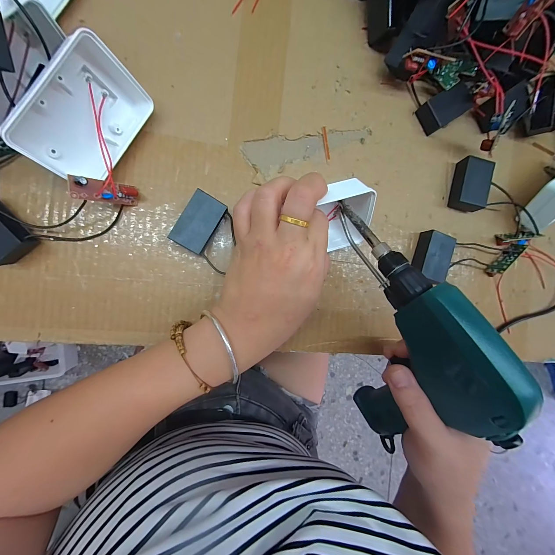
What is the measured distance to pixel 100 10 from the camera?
0.202 metres

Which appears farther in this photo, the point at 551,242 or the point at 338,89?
the point at 551,242

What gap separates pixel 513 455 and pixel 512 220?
5.619 feet

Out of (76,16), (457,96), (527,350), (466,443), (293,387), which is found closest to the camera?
(466,443)

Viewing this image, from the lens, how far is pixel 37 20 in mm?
155

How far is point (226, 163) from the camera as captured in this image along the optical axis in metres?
0.218

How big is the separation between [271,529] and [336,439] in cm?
110.1

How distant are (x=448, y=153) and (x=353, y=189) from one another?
0.160m

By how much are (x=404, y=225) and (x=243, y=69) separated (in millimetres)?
213

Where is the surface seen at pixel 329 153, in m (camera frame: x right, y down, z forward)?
(0.050, -0.119, 0.234)

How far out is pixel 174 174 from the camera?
8.27 inches

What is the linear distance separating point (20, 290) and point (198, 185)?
163mm

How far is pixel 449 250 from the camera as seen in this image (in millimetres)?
238

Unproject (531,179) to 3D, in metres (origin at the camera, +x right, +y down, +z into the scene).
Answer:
(0.289, -0.112, 0.276)

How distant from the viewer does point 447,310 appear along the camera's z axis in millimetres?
142

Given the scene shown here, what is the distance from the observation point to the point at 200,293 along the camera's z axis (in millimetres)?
215

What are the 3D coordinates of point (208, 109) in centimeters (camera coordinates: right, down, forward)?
(-6.2, -15.0, 21.7)

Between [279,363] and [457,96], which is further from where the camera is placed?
[279,363]

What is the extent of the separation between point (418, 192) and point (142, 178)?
10.40 inches

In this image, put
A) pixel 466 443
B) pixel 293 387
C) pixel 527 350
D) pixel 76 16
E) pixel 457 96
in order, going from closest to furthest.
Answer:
pixel 466 443 → pixel 76 16 → pixel 457 96 → pixel 527 350 → pixel 293 387

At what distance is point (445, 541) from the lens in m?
0.192

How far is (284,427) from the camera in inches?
14.19
